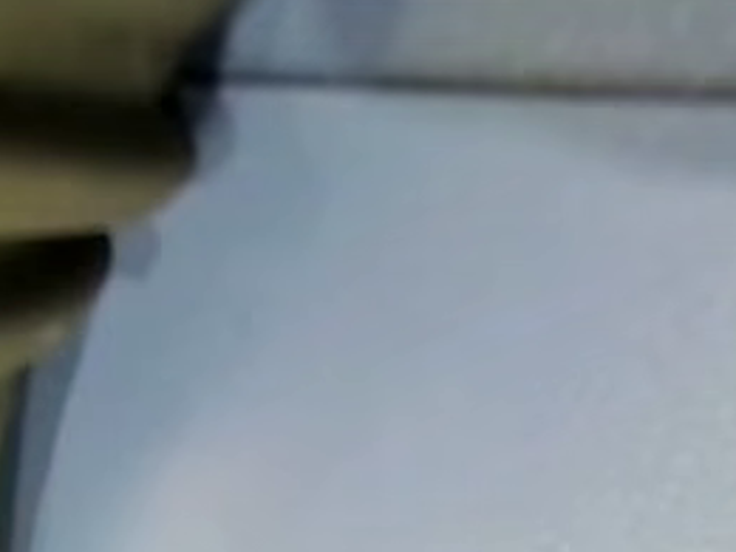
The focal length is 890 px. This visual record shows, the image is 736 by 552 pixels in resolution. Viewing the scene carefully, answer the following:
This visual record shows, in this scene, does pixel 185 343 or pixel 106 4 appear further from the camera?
pixel 185 343

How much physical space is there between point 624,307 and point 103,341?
0.186 ft

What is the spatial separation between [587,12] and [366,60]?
18 mm

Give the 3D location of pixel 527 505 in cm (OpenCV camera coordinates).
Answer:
(1.4, 2.0, 7.8)

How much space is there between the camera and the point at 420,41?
0.253 feet

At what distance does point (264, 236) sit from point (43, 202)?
2.1 centimetres

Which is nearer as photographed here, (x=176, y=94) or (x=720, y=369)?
(x=720, y=369)

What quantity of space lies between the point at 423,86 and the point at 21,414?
6.5 cm

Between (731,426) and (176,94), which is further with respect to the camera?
(176,94)

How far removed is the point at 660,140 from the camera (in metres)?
0.070

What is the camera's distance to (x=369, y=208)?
0.082 metres

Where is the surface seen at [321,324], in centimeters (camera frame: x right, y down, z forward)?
(-0.5, 0.5, 8.6)

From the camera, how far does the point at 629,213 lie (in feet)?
0.234

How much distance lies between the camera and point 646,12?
6.9 cm

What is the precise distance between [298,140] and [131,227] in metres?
0.022

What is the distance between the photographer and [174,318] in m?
0.094

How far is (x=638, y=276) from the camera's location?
0.071m

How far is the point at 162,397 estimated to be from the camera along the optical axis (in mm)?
96

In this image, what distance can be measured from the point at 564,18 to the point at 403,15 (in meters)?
0.013

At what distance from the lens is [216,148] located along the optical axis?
0.291ft

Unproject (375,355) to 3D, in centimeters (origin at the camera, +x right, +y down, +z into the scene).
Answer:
(0.1, 0.7, 8.3)
